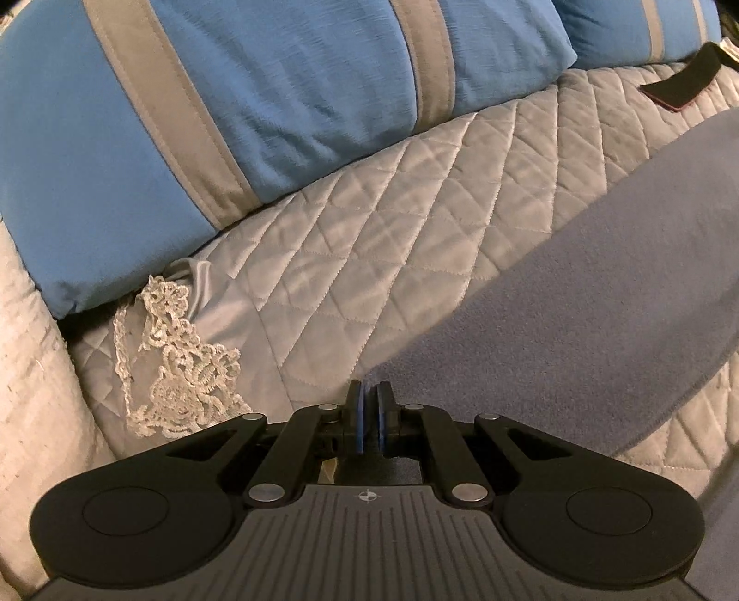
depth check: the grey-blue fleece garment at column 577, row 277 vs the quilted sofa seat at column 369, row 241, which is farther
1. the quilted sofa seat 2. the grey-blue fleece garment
1. the quilted sofa seat
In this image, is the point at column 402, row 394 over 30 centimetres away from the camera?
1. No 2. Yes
1. No
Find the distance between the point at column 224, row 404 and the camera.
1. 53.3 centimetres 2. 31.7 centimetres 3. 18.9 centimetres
3. 18.9 centimetres
